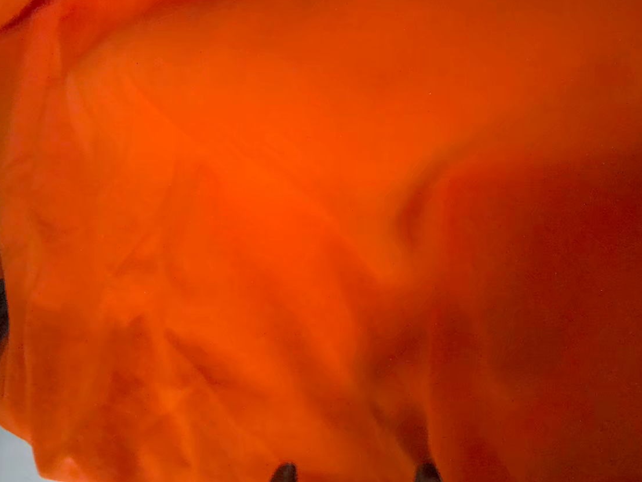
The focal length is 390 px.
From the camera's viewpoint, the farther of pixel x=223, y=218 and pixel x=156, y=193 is pixel x=156, y=193.
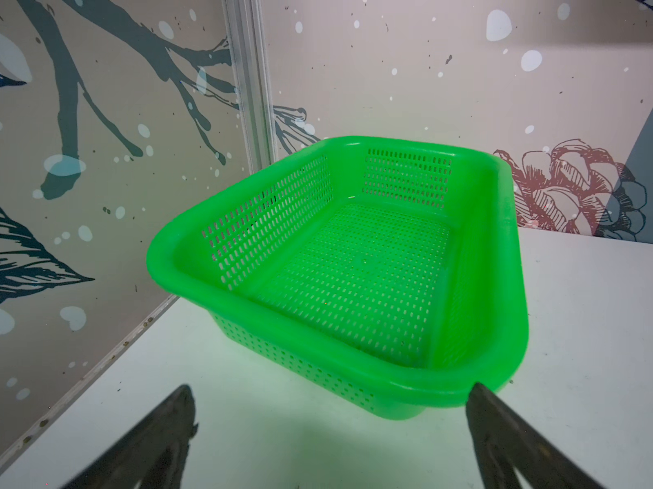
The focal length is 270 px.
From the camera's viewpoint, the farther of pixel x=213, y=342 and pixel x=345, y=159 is pixel x=345, y=159.
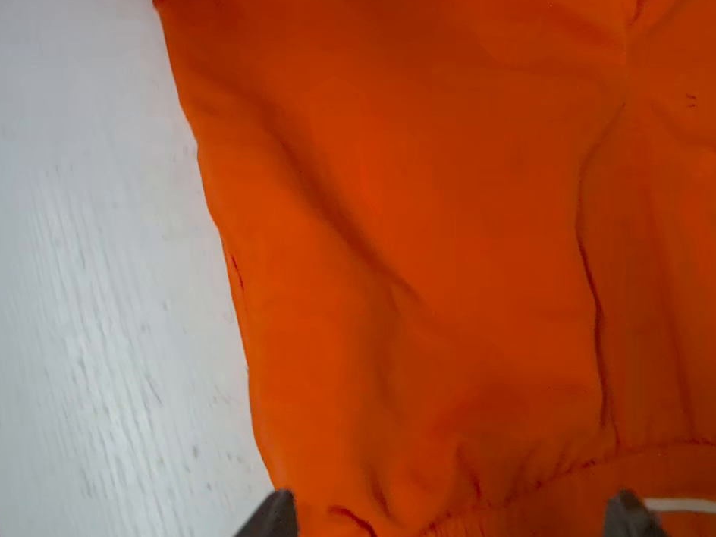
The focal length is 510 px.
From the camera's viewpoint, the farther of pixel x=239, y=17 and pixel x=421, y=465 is pixel x=239, y=17.
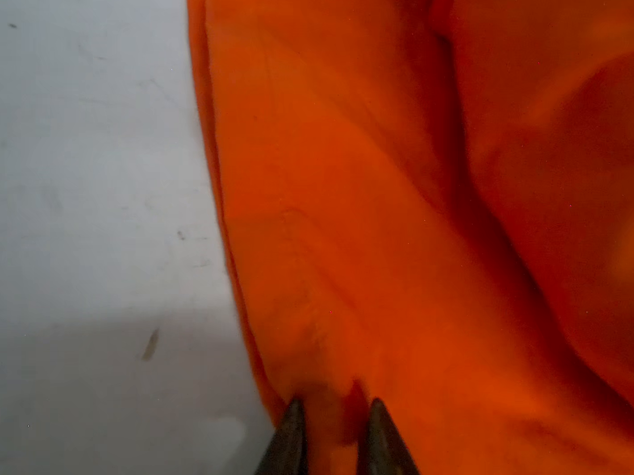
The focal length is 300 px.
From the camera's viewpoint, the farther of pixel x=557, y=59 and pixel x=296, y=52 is pixel x=296, y=52.
